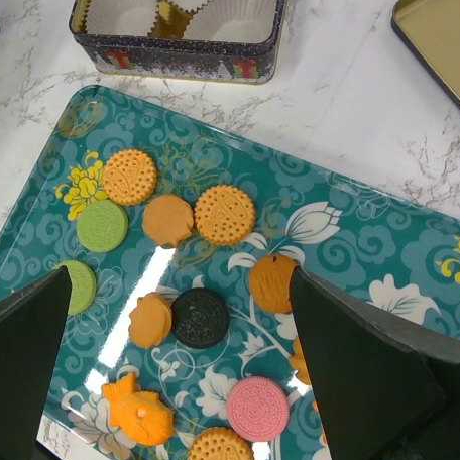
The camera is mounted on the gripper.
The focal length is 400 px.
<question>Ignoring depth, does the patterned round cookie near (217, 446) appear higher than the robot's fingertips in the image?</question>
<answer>Nope.</answer>
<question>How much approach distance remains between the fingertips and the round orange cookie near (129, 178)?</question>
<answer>Approximately 6.4 in.</answer>
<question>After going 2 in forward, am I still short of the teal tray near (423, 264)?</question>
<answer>Yep.</answer>
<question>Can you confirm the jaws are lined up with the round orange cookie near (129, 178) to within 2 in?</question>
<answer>Nope.</answer>
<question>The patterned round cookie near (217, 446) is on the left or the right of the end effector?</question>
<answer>Right.</answer>
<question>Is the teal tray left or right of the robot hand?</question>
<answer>Right.</answer>
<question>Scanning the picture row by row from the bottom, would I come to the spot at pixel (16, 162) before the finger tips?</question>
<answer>Nope.</answer>
